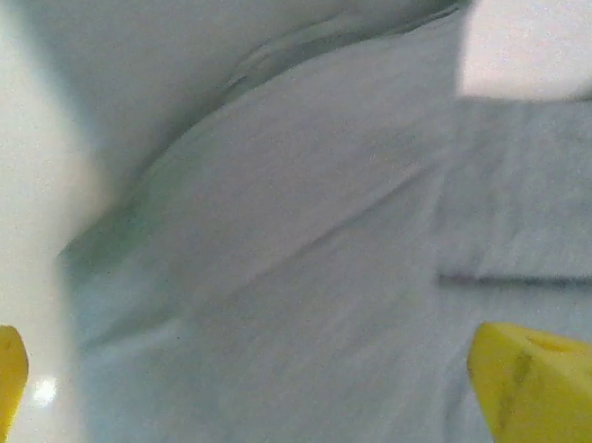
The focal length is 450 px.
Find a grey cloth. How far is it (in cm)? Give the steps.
Location: (517, 212)
Opposite edges: (517, 279), (519, 102)
Size in pixels = √((519 - 517)² + (279 - 102)²) = 177 px
Actual size ≈ 9.2 cm
Depth = focal length × actual size / size in pixels = 450 × 9.2 / 177 = 23.4 cm
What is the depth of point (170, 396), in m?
0.208
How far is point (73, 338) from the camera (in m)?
0.194
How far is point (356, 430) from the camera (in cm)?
23.0
